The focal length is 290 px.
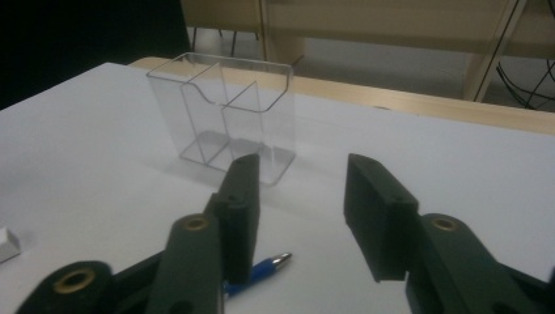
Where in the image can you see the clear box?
(223, 114)

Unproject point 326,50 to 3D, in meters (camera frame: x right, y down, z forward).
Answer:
(0.424, -0.915, 2.435)

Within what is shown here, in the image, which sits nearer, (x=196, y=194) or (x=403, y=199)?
(x=403, y=199)

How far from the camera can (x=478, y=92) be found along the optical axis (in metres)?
1.451

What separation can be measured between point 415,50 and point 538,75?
2.866ft

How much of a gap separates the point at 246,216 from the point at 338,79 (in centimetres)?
207.2

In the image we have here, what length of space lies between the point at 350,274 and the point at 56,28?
1.229 meters

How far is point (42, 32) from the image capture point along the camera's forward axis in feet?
3.066

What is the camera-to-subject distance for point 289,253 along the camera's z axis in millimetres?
219

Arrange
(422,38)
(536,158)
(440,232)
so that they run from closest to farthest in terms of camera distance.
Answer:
(440,232) < (536,158) < (422,38)

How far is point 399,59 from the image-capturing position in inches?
87.09

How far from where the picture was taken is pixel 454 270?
0.052 m

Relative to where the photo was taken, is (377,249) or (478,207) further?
(478,207)

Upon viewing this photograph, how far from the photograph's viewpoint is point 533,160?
289 mm

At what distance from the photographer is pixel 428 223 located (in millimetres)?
67

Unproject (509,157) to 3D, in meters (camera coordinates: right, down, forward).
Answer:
(0.243, 0.001, 0.294)

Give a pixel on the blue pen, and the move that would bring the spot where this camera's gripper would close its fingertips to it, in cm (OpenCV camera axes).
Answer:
(262, 267), offset (-2.0, 7.4, 9.6)

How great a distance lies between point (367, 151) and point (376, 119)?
68 millimetres

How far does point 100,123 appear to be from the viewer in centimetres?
40.2
